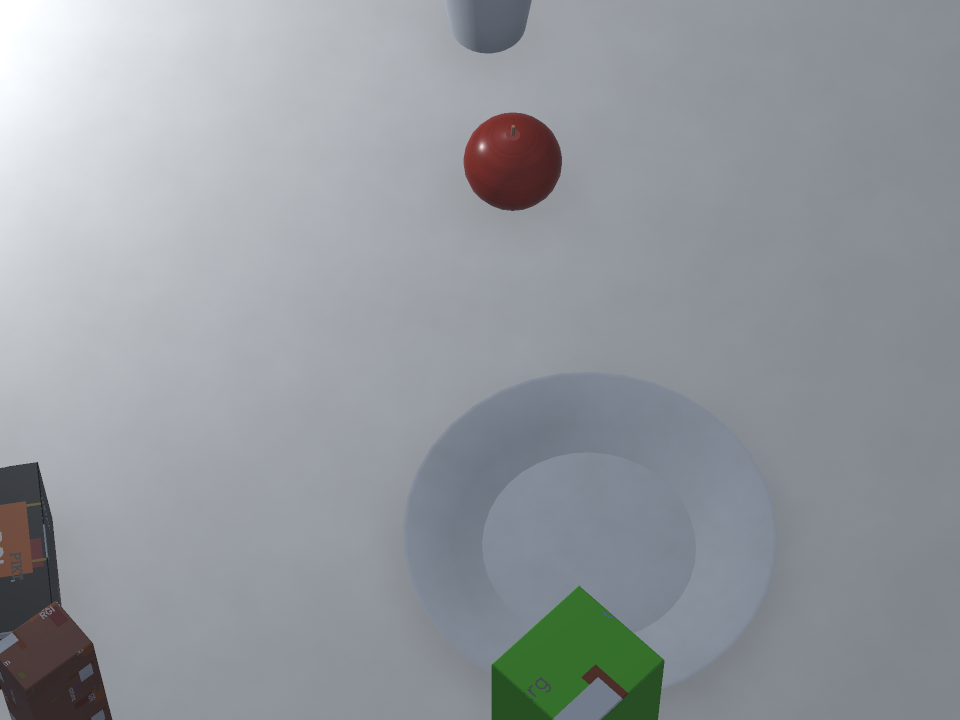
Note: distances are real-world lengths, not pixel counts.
Give an estimate of the distance between point (612,674) and point (167,227). Reply in plain English.
Going straight from point (612,674) to point (167,227) covers 0.60 metres.
Estimate the true distance between point (704,169) and point (688,457). Reply in plain English.
From point (704,169) to point (688,457) it is 0.25 metres.
Which is nearest the camera out of point (688,457) and point (612,674)? Reply in plain English.
Out of point (688,457) and point (612,674), closest to the camera is point (612,674).
Depth of point (575,430) from the viewer? Reply in plain English.
Looking through the camera, point (575,430) is about 2.06 metres away.
Need depth of point (167,227) from the camera. Reply in plain English.
The estimated depth of point (167,227) from the camera is 2.16 metres.
What is the depth value of point (565,353)? Reply in plain English.
The picture puts point (565,353) at a depth of 2.10 metres.
